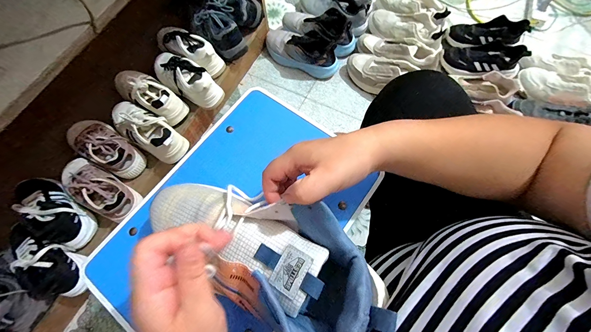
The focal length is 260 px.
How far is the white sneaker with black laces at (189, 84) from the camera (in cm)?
77.5
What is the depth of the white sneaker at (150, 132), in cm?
70.6
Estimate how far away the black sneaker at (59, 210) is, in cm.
64.3
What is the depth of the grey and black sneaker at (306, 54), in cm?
93.3
